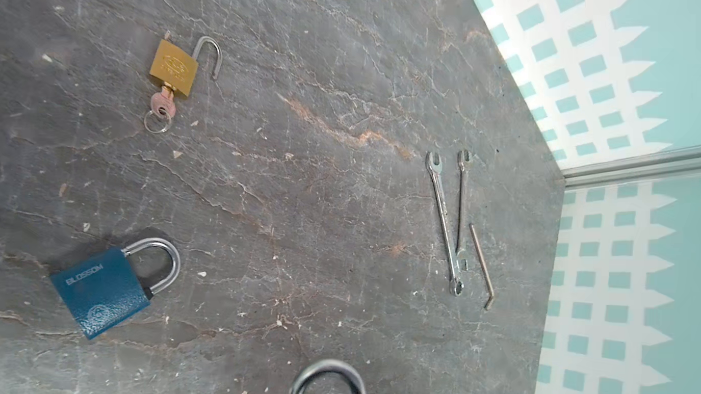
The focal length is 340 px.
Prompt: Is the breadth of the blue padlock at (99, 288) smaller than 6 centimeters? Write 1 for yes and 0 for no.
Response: 1

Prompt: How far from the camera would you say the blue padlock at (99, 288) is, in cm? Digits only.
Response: 18.5

